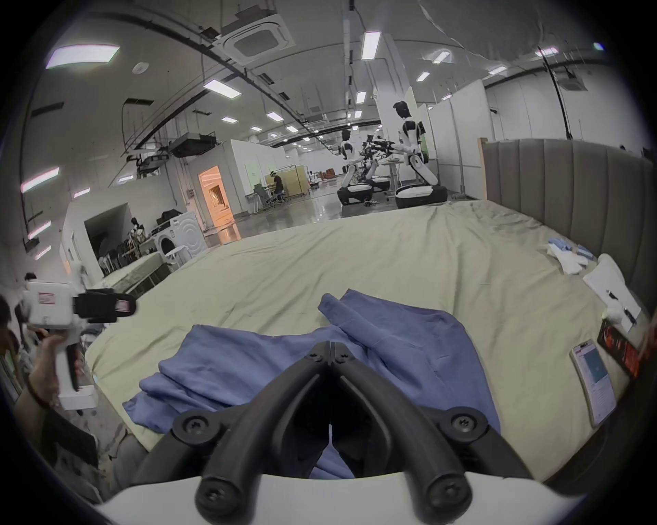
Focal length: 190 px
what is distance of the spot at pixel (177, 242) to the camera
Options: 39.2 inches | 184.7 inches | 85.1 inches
85.1 inches
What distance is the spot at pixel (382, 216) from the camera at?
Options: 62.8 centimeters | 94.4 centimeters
94.4 centimeters
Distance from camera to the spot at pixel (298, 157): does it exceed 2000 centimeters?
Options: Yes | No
No
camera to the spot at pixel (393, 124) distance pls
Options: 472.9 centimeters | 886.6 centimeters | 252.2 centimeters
472.9 centimeters
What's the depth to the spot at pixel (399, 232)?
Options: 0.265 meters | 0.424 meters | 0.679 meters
0.679 meters
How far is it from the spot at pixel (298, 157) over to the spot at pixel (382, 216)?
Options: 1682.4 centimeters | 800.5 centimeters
800.5 centimeters
